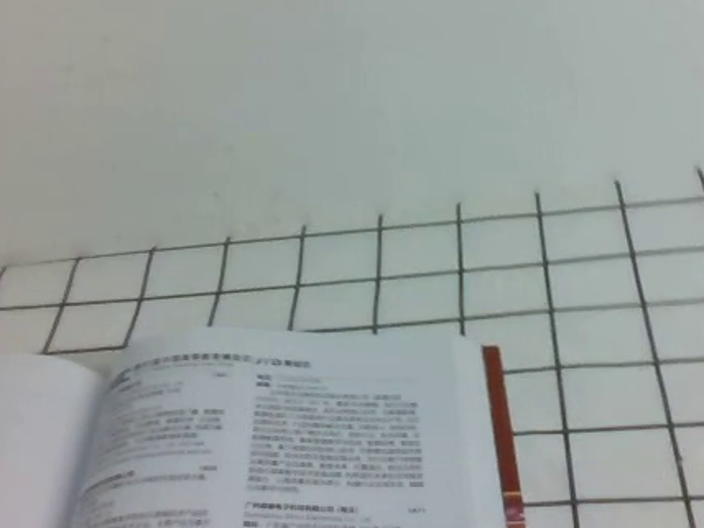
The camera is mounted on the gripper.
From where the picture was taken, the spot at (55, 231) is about 624 mm away.
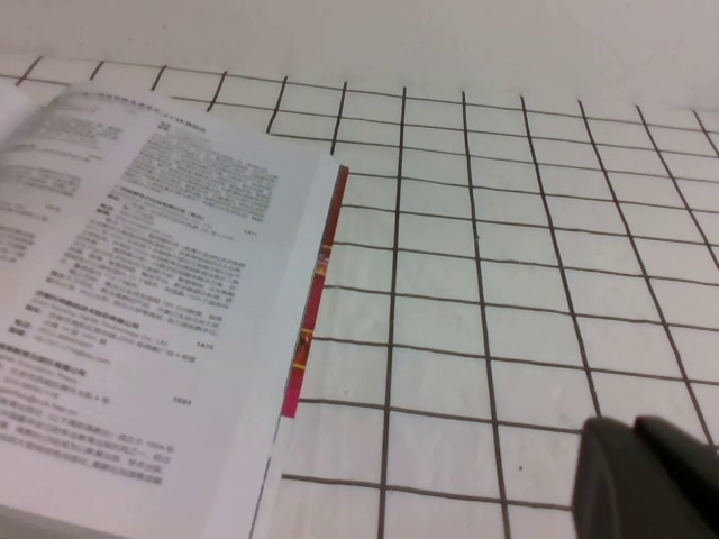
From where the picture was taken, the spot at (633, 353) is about 339 mm away.
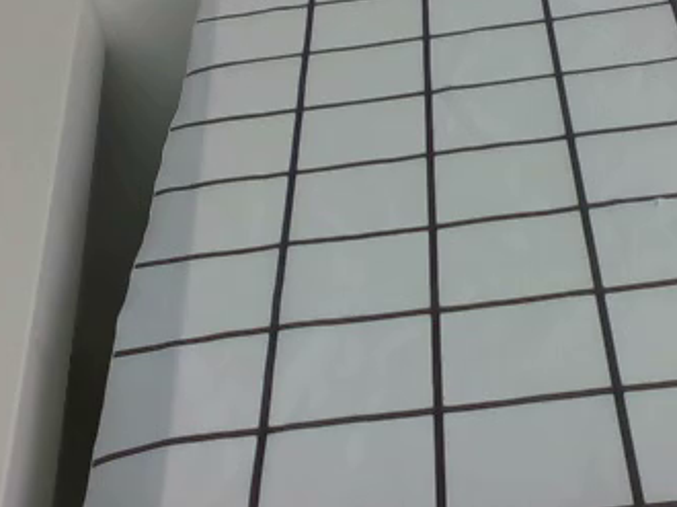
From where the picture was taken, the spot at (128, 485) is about 360 mm away.
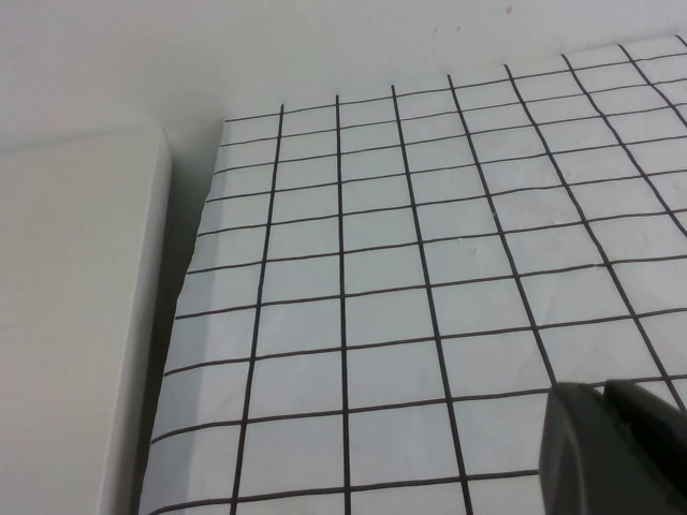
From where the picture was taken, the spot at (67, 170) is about 573 mm away.
